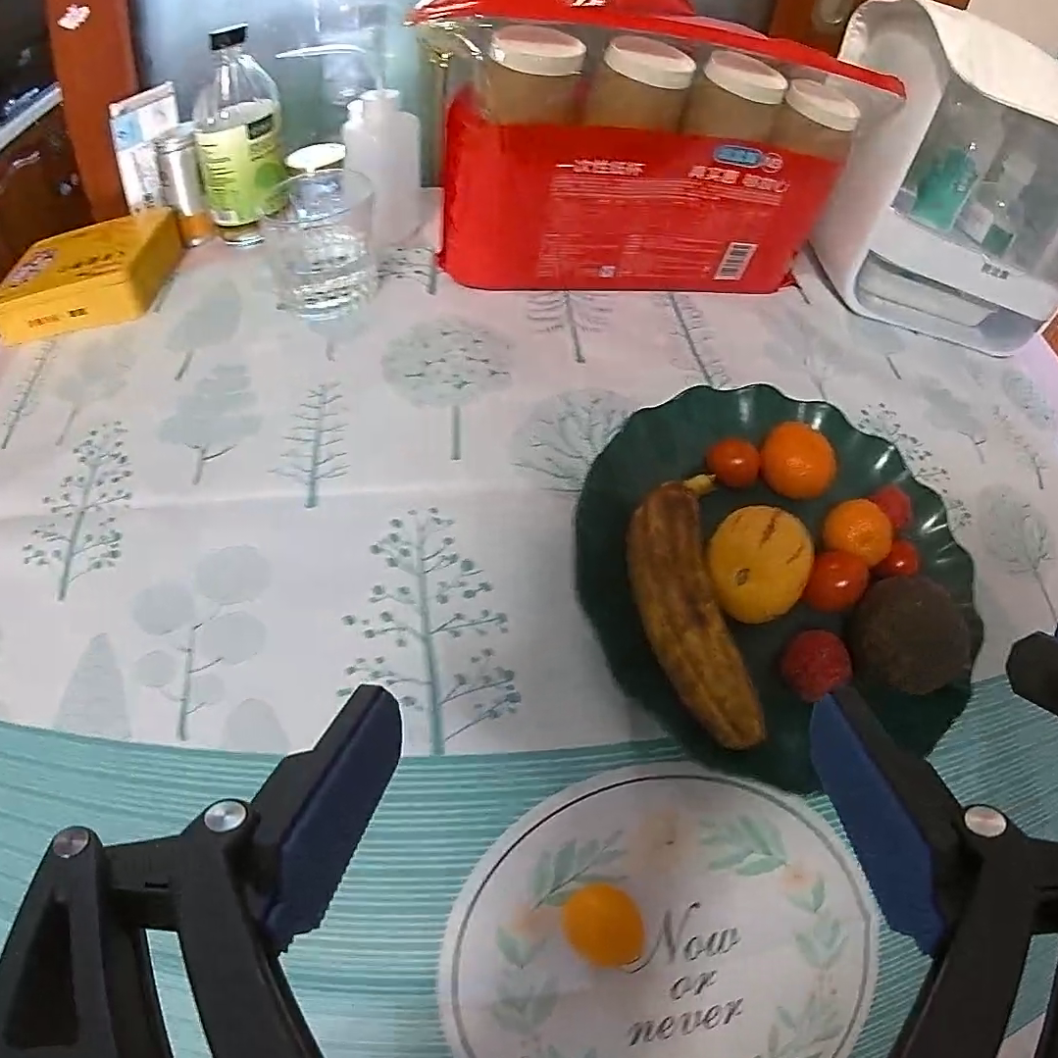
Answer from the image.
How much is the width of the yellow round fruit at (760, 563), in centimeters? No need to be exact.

About 5 centimeters across.

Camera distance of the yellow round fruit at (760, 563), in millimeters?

Somewhere near 262 millimeters.

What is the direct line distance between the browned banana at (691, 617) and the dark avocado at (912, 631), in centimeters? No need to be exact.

~11 centimeters

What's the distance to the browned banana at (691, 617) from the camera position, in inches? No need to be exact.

I'd say 10 inches.

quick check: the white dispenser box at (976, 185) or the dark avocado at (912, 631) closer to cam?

The dark avocado is nearer.

